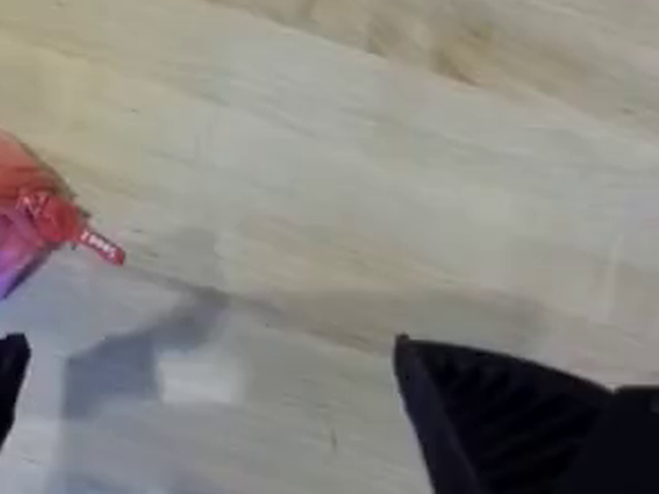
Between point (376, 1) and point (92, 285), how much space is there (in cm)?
19.2

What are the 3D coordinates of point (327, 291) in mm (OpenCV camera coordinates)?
(-2, 21, 390)

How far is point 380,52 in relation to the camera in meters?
0.405

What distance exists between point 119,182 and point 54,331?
7.6 cm

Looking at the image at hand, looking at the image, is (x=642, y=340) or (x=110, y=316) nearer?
(x=110, y=316)

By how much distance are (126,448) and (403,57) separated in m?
0.228

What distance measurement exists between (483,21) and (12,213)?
242 millimetres

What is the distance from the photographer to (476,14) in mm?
416

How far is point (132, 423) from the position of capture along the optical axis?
36.7cm

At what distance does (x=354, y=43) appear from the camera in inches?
15.86

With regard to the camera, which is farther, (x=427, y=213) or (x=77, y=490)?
(x=427, y=213)

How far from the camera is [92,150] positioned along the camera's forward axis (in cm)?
37.4

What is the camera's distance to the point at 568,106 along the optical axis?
1.379 feet

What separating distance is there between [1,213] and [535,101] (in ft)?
0.842

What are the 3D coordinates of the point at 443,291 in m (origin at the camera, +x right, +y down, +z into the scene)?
(0.053, 0.022, 0.400)

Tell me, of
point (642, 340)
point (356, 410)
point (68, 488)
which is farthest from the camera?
point (642, 340)

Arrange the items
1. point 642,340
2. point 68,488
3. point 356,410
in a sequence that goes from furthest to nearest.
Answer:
point 642,340 > point 356,410 > point 68,488

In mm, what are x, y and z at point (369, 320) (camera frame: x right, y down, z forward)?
(18, 35, 392)

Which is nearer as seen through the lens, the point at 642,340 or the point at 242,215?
the point at 242,215

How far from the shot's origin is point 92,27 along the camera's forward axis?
1.244 feet

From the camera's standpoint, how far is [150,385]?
370mm

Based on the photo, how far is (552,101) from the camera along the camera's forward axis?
0.419 metres

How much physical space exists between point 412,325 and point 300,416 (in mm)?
68
